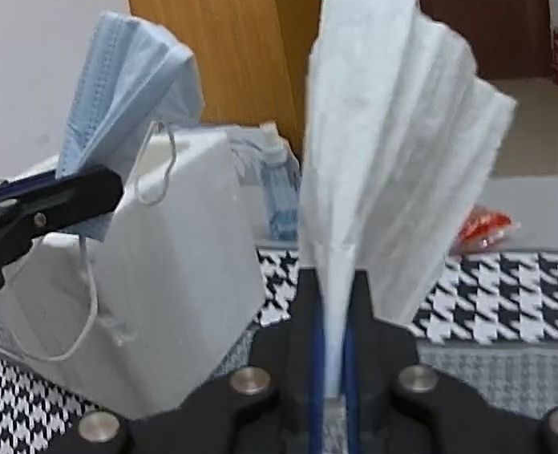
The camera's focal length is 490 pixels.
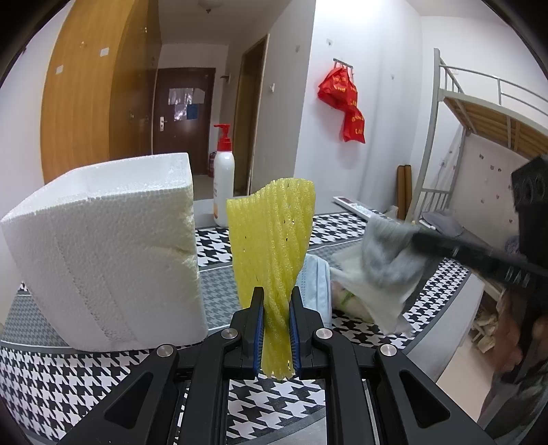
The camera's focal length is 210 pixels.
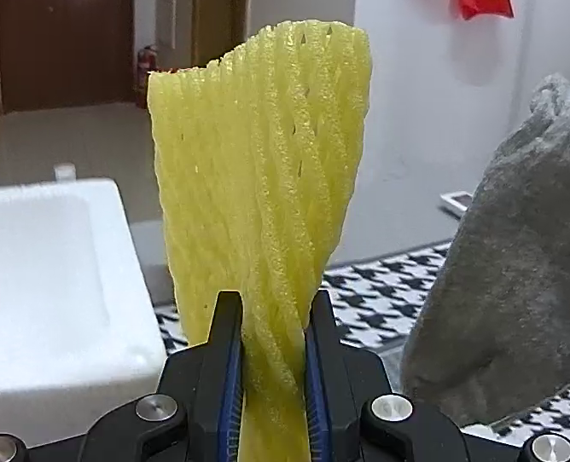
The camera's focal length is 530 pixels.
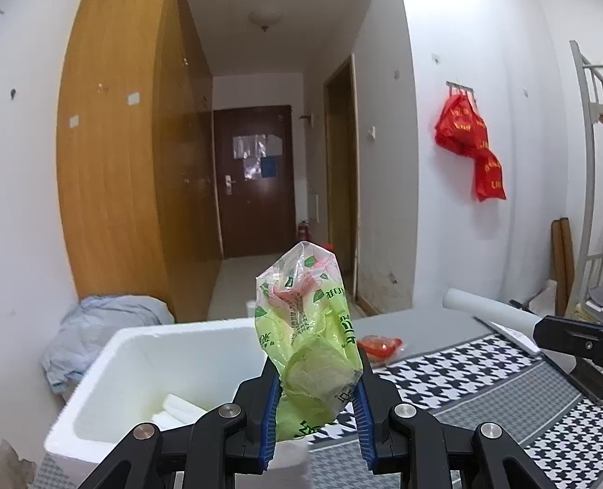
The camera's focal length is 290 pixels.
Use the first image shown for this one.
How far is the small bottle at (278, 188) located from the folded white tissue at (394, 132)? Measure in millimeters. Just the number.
396
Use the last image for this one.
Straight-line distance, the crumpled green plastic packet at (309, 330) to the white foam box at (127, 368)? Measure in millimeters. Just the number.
229
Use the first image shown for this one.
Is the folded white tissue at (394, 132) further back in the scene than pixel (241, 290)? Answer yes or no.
no
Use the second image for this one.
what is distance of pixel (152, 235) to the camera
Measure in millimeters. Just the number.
117
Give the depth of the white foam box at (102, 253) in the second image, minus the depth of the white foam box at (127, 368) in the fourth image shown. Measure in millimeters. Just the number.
-119
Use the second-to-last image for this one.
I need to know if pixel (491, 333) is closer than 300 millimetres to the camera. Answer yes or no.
yes
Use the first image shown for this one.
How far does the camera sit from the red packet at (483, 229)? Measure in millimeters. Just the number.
431
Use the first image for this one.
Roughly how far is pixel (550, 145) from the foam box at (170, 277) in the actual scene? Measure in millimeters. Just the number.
2505
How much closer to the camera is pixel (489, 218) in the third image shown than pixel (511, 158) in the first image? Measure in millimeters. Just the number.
2097
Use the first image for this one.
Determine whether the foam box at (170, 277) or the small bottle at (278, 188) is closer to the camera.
foam box
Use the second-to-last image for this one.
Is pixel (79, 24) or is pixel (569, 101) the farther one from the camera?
pixel (79, 24)
